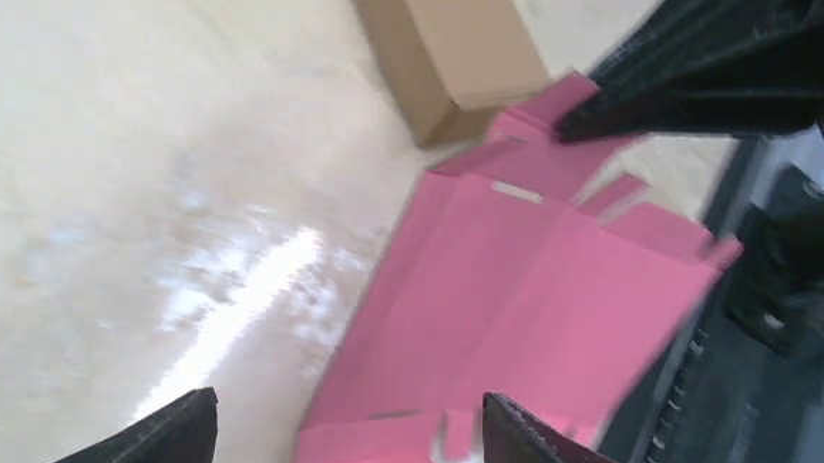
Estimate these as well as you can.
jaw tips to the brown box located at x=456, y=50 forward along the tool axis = 29.9 centimetres
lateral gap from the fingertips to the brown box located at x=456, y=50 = right by 6.3 centimetres
